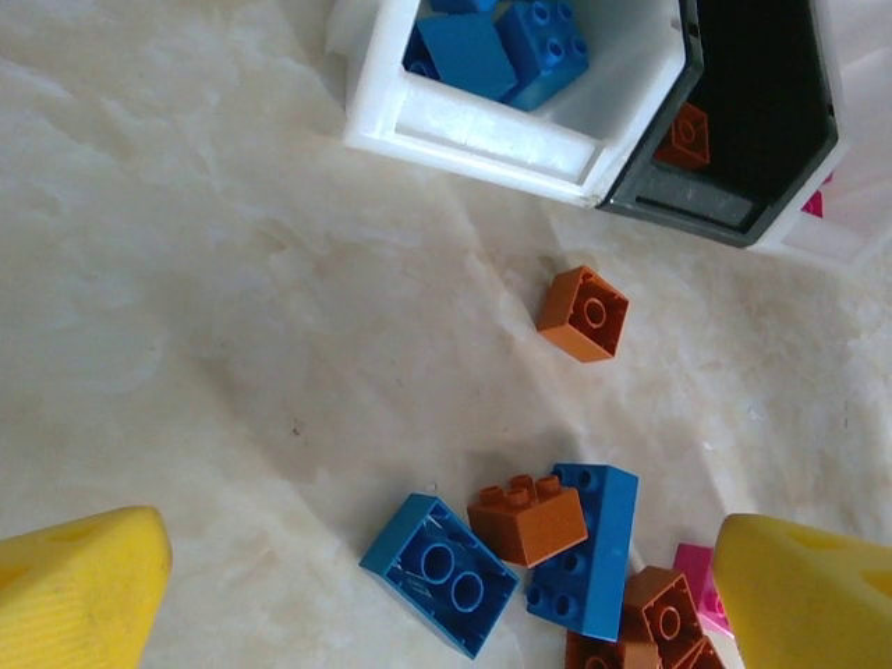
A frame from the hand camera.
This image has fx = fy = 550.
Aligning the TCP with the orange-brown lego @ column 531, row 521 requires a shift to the right.
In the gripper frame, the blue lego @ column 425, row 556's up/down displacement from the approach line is 3.1 in down.
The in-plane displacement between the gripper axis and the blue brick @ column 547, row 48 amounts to 1.7 in to the right and 3.2 in up.
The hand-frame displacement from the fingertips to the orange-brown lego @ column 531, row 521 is 1.3 in to the right, 2.9 in down and 3.1 in forward.
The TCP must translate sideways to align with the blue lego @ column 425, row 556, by 0.2 in to the left.
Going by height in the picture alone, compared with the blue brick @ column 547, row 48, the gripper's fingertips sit lower.
